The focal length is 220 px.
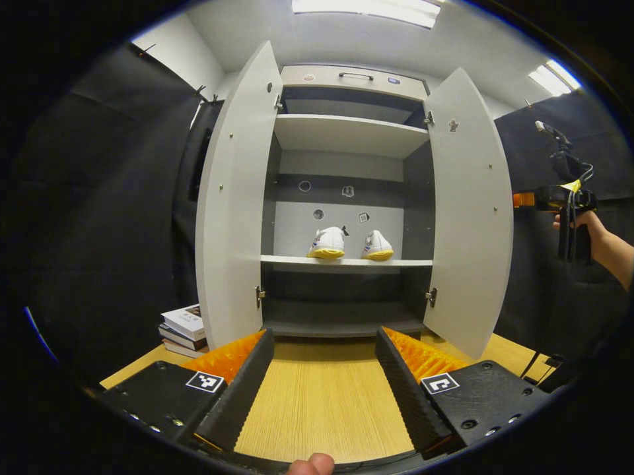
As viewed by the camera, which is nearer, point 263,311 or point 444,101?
point 444,101

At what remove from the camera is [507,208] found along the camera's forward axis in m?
0.242

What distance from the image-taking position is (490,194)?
0.284 meters

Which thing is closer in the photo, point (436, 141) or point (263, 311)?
point (436, 141)

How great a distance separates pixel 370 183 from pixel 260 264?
49.6 cm

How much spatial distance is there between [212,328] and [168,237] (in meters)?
0.774

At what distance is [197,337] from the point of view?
45.0 centimetres

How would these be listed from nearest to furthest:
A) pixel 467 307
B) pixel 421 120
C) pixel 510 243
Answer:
1. pixel 510 243
2. pixel 467 307
3. pixel 421 120

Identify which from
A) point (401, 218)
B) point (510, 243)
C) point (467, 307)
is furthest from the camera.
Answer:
point (401, 218)

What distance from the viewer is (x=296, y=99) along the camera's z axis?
0.586m

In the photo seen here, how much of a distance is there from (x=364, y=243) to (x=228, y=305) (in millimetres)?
543

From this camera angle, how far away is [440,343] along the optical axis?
0.516m

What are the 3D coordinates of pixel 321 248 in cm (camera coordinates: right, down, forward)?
(1.1, 2.9, 49.1)

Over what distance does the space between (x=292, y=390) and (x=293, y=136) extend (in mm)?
821

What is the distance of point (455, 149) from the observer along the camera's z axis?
1.261 feet

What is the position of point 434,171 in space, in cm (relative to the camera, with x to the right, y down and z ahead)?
(32.2, -21.2, 49.5)

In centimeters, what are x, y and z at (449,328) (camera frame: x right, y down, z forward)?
(29.9, 23.8, 37.2)

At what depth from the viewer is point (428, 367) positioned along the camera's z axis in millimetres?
82

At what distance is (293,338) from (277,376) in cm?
21.3

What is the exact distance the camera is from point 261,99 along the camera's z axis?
36.3 cm

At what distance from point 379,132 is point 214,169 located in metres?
0.503

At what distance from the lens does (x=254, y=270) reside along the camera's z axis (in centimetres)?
46.8

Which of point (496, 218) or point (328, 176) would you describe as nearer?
point (496, 218)
